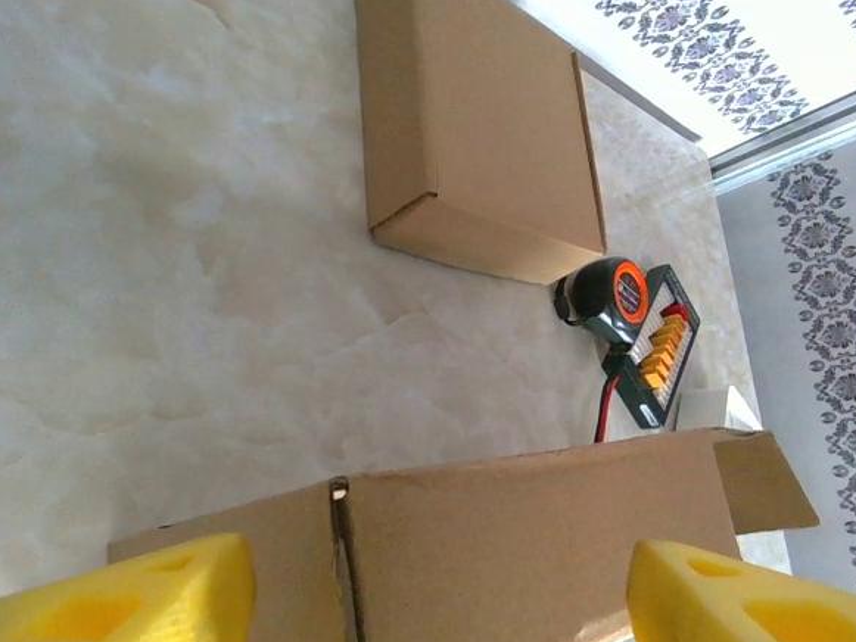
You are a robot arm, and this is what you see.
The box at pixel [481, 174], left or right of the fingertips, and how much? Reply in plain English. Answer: Lining my fingers up with the box at pixel [481, 174] takes a sideways move of 20 millimeters to the right.
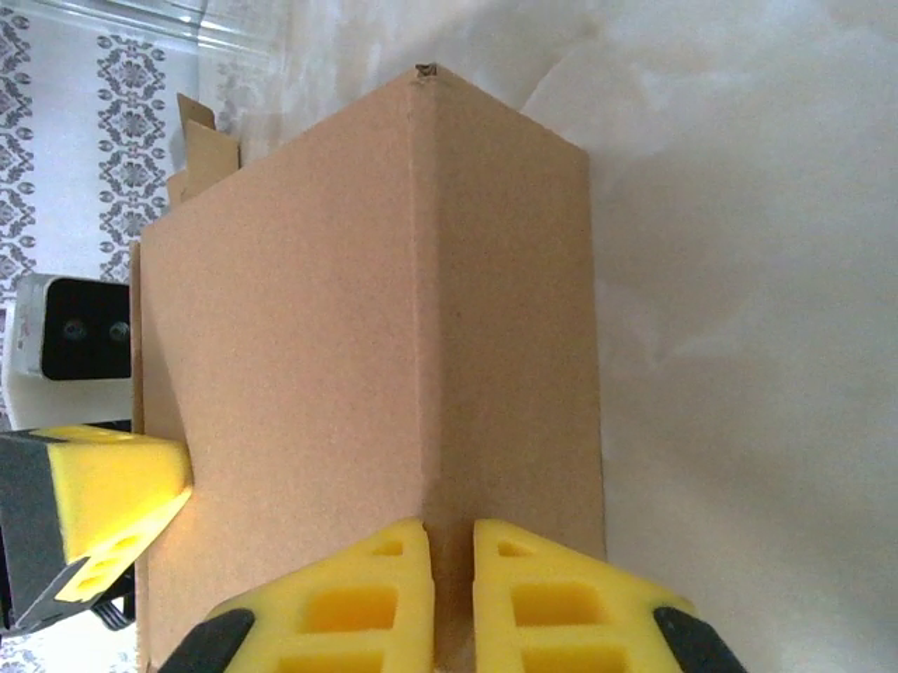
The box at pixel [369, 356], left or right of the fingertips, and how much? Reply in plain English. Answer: Lining my fingers up with the box takes a sideways move of 15 millimeters to the left.
